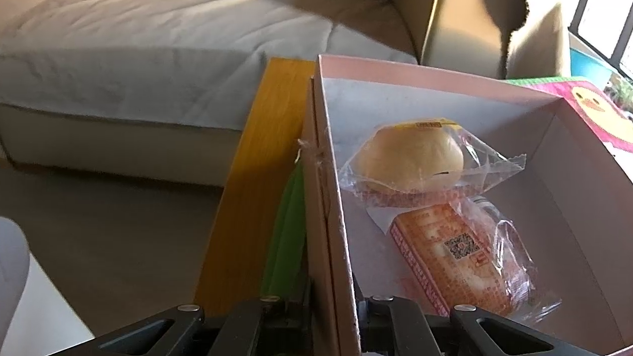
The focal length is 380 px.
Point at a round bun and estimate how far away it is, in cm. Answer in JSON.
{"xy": [403, 157], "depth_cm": 18.4}
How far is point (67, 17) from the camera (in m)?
0.645
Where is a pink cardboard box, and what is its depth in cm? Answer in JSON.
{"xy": [598, 248], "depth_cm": 20.2}
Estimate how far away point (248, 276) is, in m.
0.192
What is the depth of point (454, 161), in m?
0.185
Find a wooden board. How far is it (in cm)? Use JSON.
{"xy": [231, 275], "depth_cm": 19.2}
